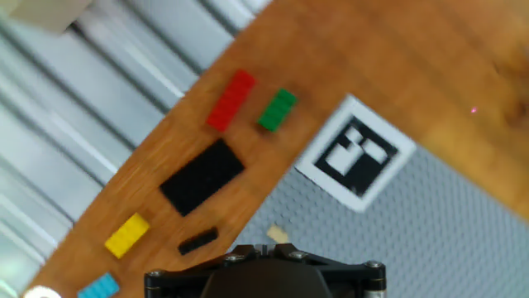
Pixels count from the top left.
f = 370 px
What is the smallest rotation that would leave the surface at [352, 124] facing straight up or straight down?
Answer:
1 deg
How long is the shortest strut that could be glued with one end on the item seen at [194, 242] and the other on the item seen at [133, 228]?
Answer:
2.9cm
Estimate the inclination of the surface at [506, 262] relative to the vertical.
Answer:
90 deg
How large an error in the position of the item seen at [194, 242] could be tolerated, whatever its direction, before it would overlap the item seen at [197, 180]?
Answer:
1.8cm
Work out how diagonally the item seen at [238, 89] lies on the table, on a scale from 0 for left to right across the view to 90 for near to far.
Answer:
57 deg
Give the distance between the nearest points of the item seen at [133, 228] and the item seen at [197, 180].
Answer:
2.5cm
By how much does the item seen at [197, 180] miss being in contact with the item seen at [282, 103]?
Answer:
3.1cm
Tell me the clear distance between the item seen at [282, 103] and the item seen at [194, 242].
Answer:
8.9cm
